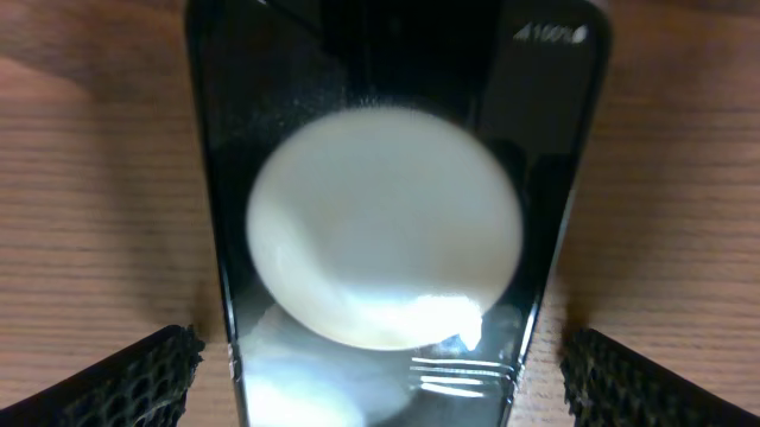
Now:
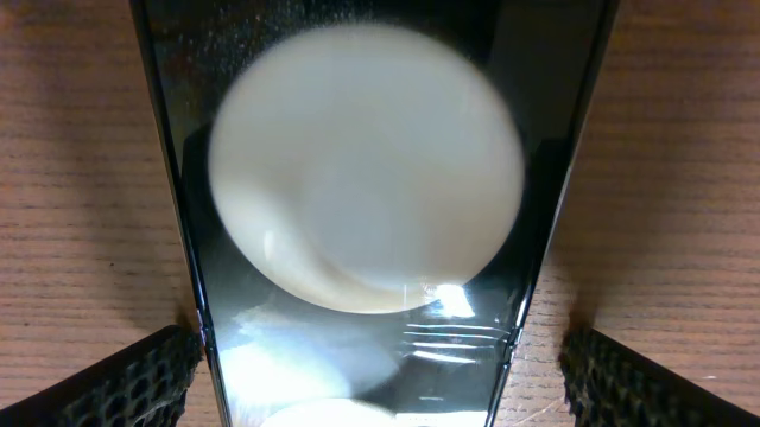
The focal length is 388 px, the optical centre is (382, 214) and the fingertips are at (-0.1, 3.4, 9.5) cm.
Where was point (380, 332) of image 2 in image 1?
[392, 366]
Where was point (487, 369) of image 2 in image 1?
[492, 403]
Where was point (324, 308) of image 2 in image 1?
[340, 344]
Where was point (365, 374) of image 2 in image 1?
[377, 406]
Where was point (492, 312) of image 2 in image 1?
[496, 349]
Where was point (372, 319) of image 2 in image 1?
[384, 354]
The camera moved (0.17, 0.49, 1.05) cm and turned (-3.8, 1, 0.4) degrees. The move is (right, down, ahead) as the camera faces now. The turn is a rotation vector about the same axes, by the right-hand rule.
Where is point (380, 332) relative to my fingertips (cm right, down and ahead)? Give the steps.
In image 1: (392, 366)
Lens distortion: small
Without the rotation = (392, 366) rotated by (3.8, -1, -0.4) degrees = (386, 337)
Shift in x = 386 - 380 = 6 px, too small to triangulate
Estimated depth ≈ 8.5 cm
Right of the camera = (x - centre x) × depth / focal length = (380 - 382) × 8.5 / 388 = 0.0 cm
Down from the camera = (y - centre y) × depth / focal length = (332 - 214) × 8.5 / 388 = 2.6 cm
From the fingertips = (right, down, depth) - fingertips = (0.0, 2.6, 8.5) - (-0.1, 3.4, 9.5) = (0.1, -0.8, -1.0) cm
Would the fingertips close on that exact spot? maybe
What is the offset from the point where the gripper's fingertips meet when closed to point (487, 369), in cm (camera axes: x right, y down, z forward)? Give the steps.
In image 1: (492, 403)
Lens distortion: small
Without the rotation = (492, 403) rotated by (3.8, -1, -0.4) degrees = (483, 371)
Shift in x = 483 - 487 = -4 px, too small to triangulate
Estimated depth ≈ 9.2 cm
Right of the camera = (x - centre x) × depth / focal length = (487 - 382) × 9.2 / 388 = 2.5 cm
Down from the camera = (y - centre y) × depth / focal length = (369 - 214) × 9.2 / 388 = 3.7 cm
From the fingertips = (right, down, depth) - fingertips = (2.5, 3.7, 9.2) - (-0.1, 3.4, 9.5) = (2.6, 0.3, -0.3) cm
Would the fingertips close on that exact spot? maybe
